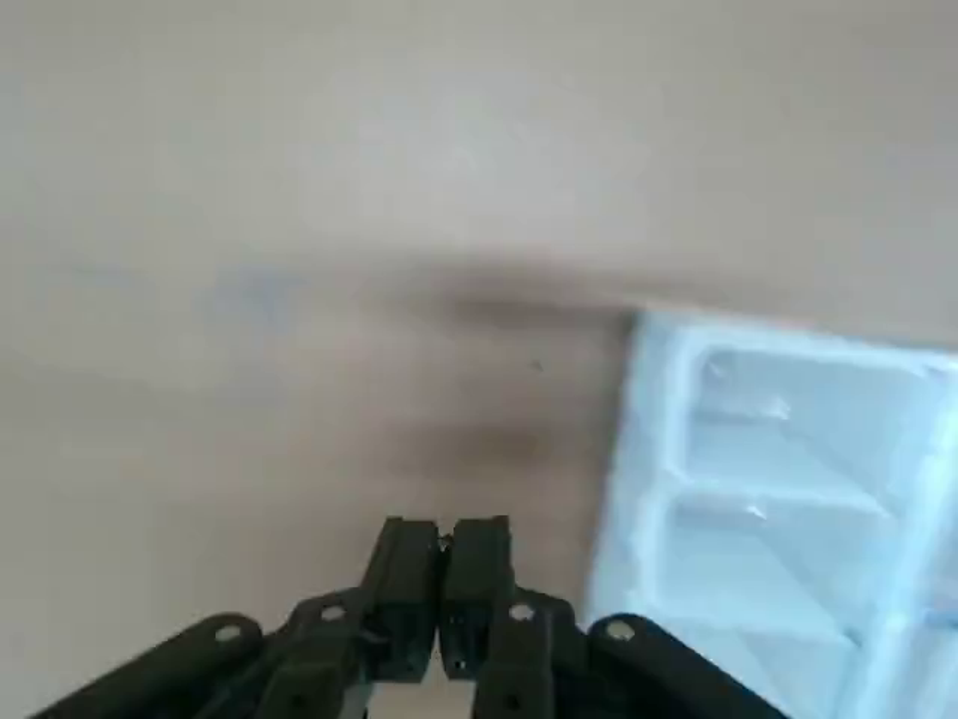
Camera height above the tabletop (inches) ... 11.9
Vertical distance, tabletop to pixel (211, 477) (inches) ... 0.0
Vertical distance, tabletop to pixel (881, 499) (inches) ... 3.5
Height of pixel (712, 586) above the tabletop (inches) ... 2.6
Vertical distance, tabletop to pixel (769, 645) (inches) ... 2.1
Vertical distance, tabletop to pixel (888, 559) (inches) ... 3.7
